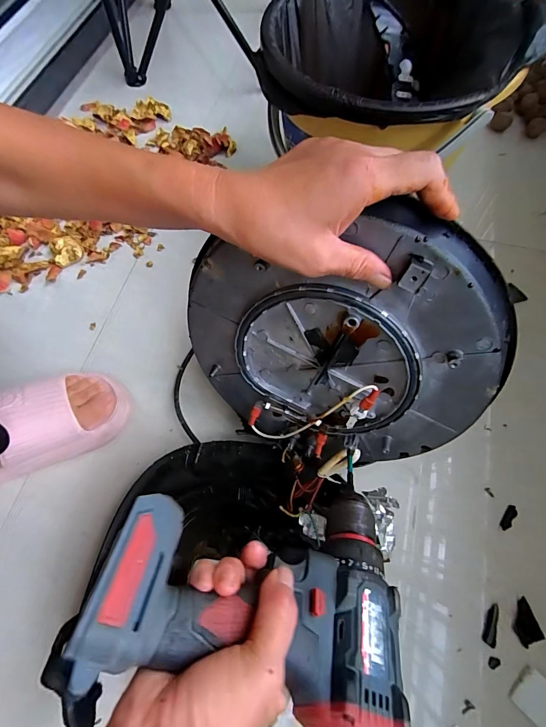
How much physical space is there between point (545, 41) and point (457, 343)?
0.380 meters

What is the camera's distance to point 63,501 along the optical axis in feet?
1.563

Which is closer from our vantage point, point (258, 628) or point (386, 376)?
point (258, 628)

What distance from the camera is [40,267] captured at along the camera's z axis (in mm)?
614

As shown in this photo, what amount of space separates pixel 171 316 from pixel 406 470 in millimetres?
413

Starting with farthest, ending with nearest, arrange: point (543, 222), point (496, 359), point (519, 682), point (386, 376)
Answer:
point (543, 222) > point (519, 682) > point (386, 376) > point (496, 359)

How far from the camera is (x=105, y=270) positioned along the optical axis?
618 millimetres

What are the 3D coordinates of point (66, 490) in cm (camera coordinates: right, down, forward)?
(-27.4, 16.8, 47.9)

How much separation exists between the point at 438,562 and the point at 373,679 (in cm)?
28.3

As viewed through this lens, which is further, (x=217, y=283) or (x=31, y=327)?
(x=31, y=327)

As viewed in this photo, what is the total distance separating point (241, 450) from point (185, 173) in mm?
318

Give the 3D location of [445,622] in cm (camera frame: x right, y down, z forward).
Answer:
(19.4, 29.2, 40.7)

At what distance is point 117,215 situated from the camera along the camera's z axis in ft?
0.773

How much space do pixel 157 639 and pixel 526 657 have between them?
17.00 inches

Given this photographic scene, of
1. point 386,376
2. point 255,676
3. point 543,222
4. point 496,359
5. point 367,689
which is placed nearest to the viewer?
point 255,676

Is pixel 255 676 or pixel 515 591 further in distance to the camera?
pixel 515 591

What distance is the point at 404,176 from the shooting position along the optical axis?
0.195 meters

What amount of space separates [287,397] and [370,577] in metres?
0.164

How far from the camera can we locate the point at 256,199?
7.60 inches

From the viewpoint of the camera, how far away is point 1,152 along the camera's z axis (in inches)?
8.80

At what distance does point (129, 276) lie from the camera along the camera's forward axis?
2.004ft

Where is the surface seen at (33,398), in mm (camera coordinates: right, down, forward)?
(-295, 43, 446)

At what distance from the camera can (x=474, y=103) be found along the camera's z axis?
36.6 cm
